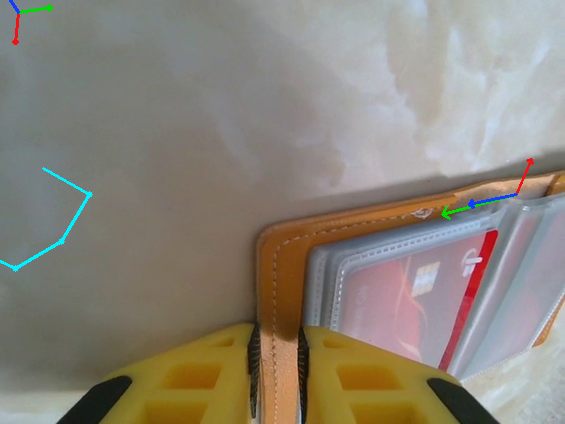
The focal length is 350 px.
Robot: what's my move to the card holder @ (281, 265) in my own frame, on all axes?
right: 0.000 metres / up: 0.025 metres / back: 0.001 metres
